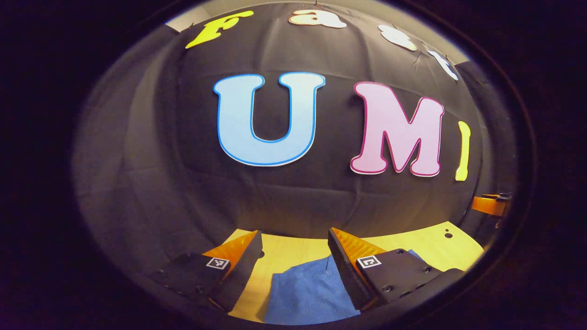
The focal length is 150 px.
Q1. For the log: distance between the point at column 380, row 130 and the wooden table at column 293, row 253? Roughly is fine.
A1. That's roughly 53 cm.

Q2. Could you tell me how far apart the point at column 399, row 132 and the point at column 369, row 216 really are? Roughly is fine.
A2. About 33 cm apart.

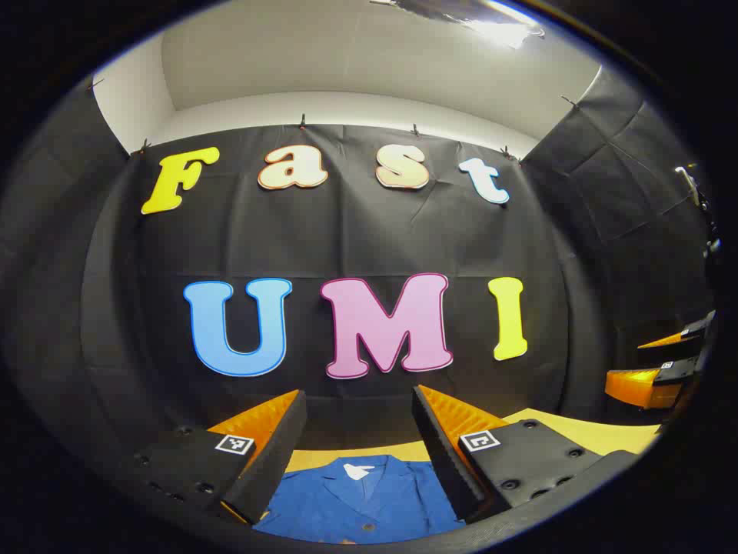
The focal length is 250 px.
Q3. For the log: distance between the point at column 284, row 328 and the point at column 442, row 208? Roughly is fine.
A3. That's roughly 66 cm.

Q4. Could you tell me how far apart the point at column 184, row 235 and the point at column 171, row 287 really are? Roughly is fine.
A4. About 20 cm apart.

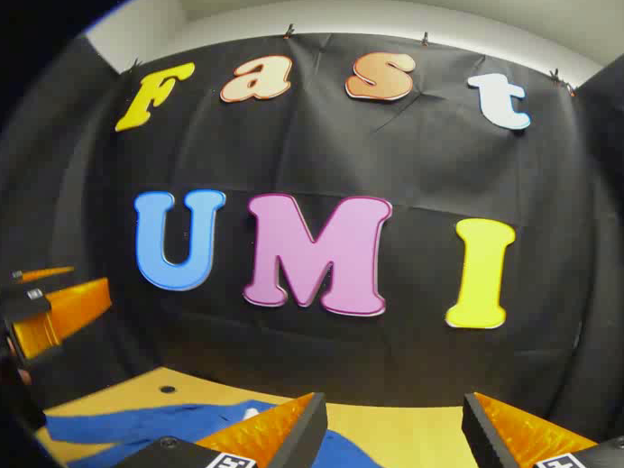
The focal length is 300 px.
Q5. For the log: distance between the point at column 569, row 277 and the point at column 587, row 189? Roughly is fine.
A5. That's roughly 32 cm.

Q6. Could you tell me how far apart the point at column 349, row 401 and the point at column 192, row 147 really are? Roughly is fine.
A6. About 96 cm apart.

